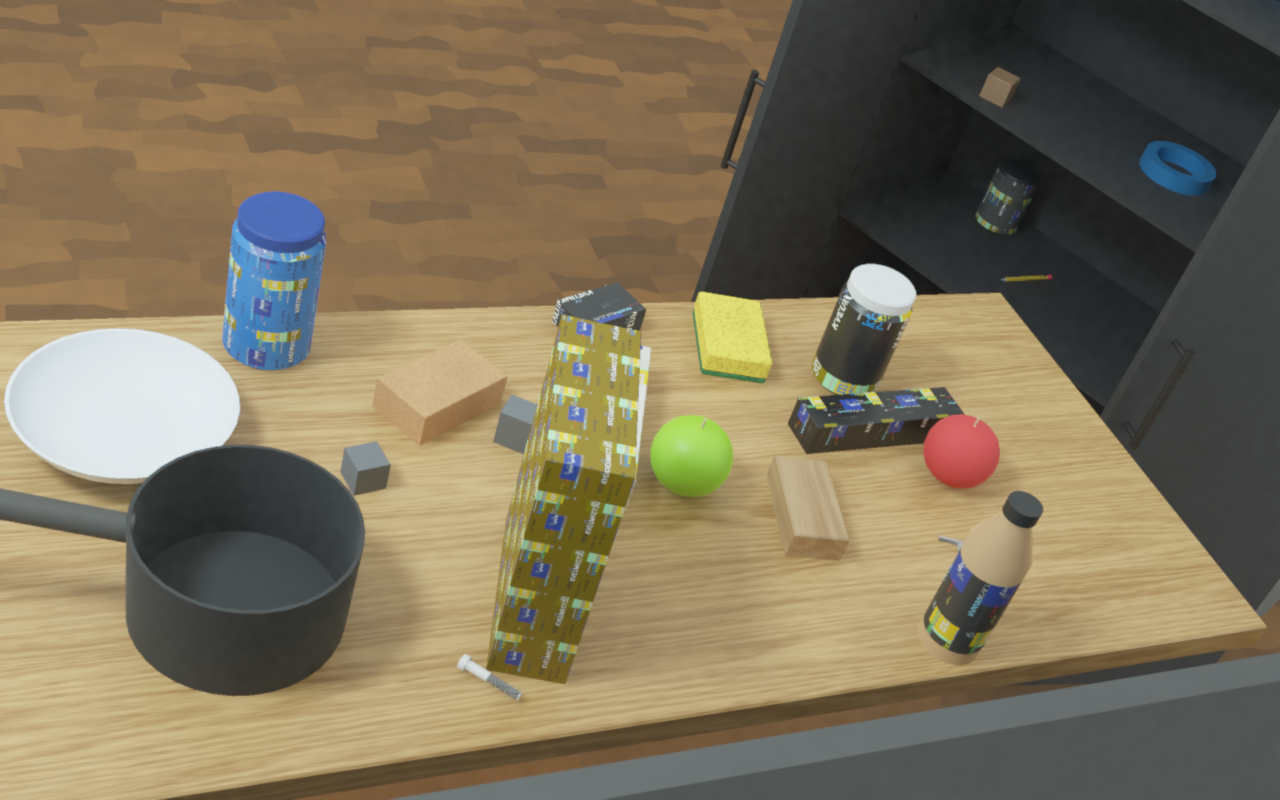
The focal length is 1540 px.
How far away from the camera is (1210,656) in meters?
2.294

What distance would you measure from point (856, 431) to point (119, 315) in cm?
133.8

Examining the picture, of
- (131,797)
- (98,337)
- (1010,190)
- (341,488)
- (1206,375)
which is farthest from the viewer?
(1010,190)

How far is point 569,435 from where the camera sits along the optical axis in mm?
1078

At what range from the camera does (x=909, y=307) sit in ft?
4.978

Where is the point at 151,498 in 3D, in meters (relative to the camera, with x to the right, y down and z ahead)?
(-0.365, 0.074, 1.147)

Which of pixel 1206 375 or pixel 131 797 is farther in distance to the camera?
pixel 1206 375

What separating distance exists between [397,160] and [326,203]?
0.700 feet

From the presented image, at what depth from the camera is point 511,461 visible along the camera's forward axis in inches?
54.48

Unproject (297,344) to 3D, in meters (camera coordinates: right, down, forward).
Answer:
(-0.309, -0.050, 1.384)

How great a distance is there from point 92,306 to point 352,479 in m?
1.237

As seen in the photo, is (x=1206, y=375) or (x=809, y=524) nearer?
(x=809, y=524)

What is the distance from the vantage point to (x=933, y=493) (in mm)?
1498

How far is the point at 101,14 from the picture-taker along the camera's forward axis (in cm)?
300.3

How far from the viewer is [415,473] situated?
1342 mm

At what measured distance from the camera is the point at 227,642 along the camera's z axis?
108.0 centimetres

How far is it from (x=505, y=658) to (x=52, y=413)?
0.438 m
